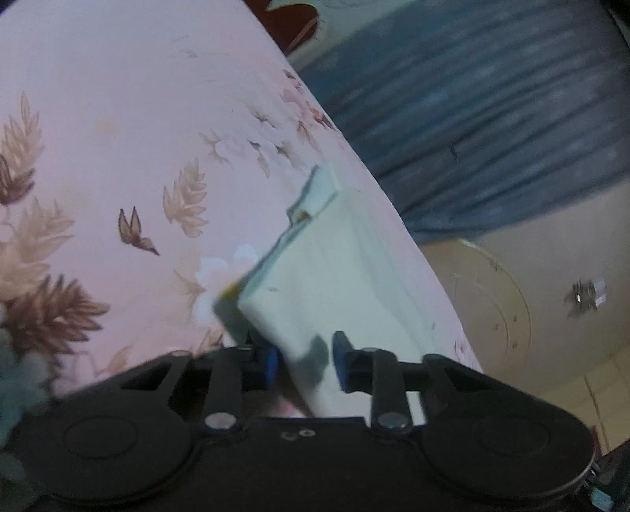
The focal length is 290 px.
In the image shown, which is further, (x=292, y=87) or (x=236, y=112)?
(x=292, y=87)

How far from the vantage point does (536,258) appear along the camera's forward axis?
1.48 m

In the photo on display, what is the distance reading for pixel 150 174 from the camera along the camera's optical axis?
0.378 feet

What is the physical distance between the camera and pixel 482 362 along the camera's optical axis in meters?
1.90

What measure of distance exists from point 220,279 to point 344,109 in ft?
4.94

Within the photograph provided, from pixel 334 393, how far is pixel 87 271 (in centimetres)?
12.4

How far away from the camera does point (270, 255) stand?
0.526 feet

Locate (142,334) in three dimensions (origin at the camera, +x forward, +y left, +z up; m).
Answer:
(0.085, 0.056, -0.022)

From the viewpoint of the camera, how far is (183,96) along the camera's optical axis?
0.16m

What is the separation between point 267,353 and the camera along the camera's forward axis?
0.11 m

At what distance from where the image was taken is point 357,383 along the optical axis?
101mm

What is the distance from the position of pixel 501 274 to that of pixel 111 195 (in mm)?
1994

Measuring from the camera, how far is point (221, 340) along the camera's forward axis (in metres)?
0.11

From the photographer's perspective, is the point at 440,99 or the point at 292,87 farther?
the point at 440,99

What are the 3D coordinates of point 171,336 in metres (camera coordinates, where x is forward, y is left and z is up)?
(0.094, 0.049, -0.025)

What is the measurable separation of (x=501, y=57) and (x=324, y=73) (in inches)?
38.93

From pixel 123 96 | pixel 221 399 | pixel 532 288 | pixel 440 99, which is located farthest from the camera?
pixel 532 288

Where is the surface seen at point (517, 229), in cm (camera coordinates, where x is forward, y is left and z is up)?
(144.4, -127.6, 23.3)

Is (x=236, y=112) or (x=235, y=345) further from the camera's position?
(x=236, y=112)

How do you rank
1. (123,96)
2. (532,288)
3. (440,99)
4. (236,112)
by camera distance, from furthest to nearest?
(532,288), (440,99), (236,112), (123,96)

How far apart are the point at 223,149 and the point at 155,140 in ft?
0.18

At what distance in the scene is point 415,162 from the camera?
141.4 centimetres

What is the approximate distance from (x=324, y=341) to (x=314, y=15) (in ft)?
5.66
